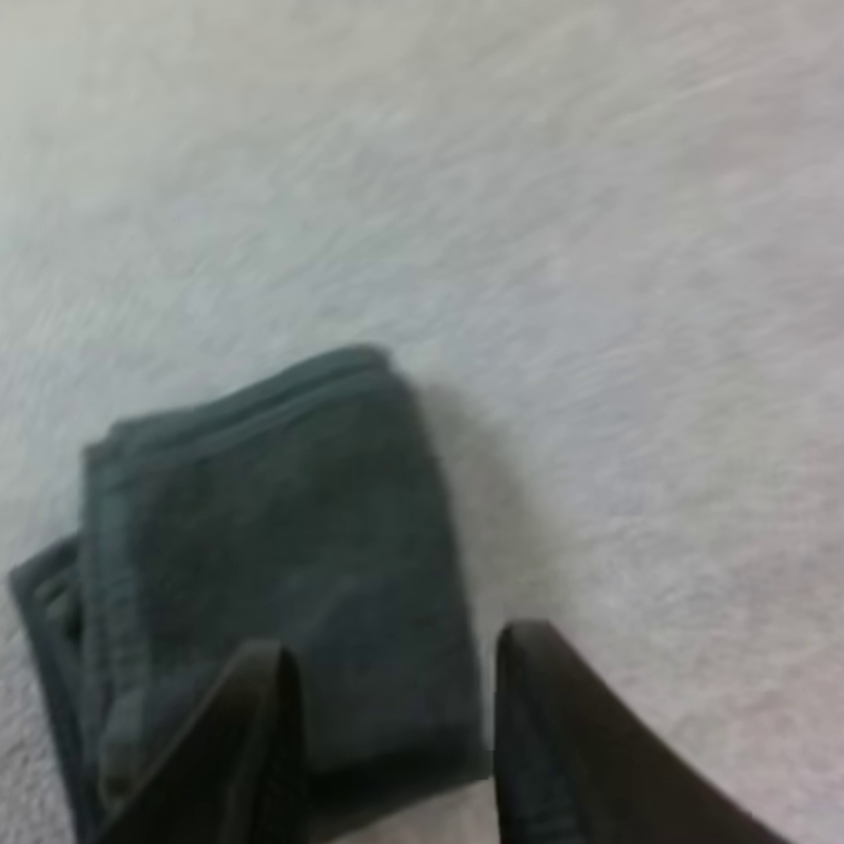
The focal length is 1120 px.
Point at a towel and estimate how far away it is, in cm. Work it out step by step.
Location: (272, 510)
Edge pixels: (38, 670), (456, 561)
Size in the image = sqrt((456 - 38)**2 + (670 - 561)**2) = 432 px
Physical size ~ 16.4 cm
Depth = focal length * physical size / size in the image = 1120 * 16.4 / 432 = 42.5 cm
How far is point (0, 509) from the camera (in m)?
0.45
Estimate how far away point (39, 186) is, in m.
0.48
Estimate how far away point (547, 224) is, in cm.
42.5
